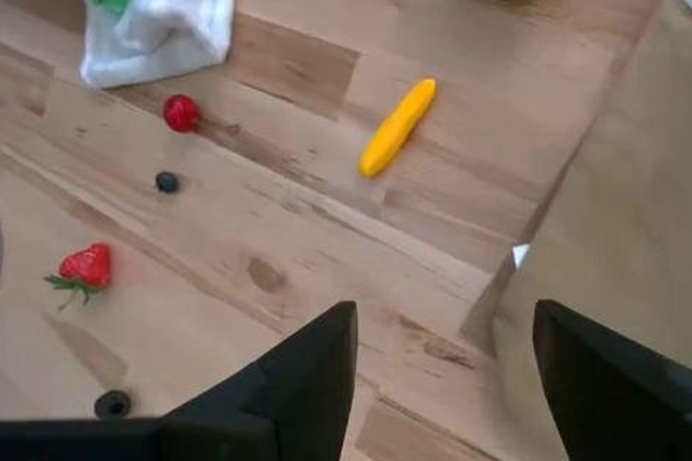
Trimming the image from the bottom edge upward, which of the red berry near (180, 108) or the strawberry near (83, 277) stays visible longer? The red berry.
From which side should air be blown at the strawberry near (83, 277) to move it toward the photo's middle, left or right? Left.
